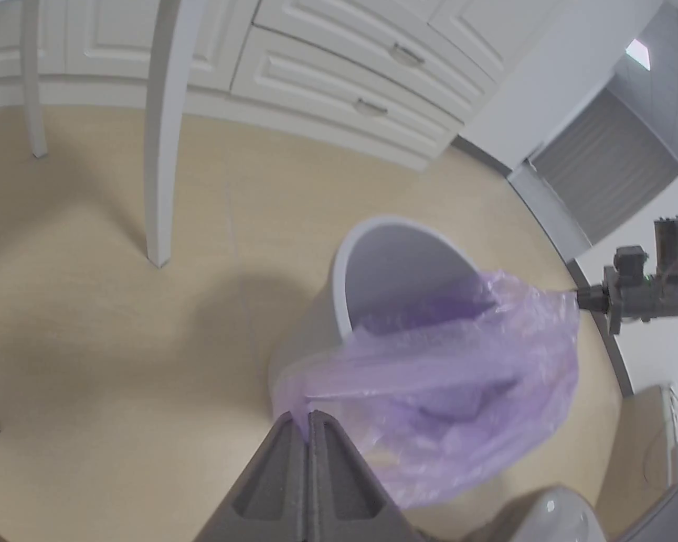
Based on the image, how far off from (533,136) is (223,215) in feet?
8.01

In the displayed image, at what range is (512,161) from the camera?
2.06m

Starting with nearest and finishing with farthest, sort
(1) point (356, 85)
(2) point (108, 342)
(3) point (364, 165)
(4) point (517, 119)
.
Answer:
(2) point (108, 342), (1) point (356, 85), (3) point (364, 165), (4) point (517, 119)

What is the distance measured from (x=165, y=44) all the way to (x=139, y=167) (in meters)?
0.38

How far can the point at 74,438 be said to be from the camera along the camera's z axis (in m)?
0.18

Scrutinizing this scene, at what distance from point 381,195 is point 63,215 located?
76.4 cm

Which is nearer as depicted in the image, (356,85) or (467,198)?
(356,85)

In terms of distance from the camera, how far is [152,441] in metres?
0.24

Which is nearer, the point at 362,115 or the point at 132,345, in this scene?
the point at 132,345

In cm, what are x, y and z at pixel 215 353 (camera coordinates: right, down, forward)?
(-16.6, 11.3, 33.5)

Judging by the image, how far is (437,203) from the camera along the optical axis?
985 millimetres

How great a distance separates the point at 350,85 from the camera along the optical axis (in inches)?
25.81

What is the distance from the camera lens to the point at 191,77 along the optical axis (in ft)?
1.63

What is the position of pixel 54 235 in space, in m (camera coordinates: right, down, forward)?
(-0.427, -0.058, 0.277)

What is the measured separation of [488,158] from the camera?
6.377ft

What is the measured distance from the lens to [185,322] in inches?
13.15

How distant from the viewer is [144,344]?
11.38 inches

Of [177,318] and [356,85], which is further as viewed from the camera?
[356,85]

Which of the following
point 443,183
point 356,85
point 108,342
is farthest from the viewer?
point 443,183

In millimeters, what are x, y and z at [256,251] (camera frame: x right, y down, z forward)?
(-144, -34, 461)

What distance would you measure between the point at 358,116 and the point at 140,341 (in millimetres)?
794

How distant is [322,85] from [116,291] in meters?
0.68

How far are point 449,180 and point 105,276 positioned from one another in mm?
1348
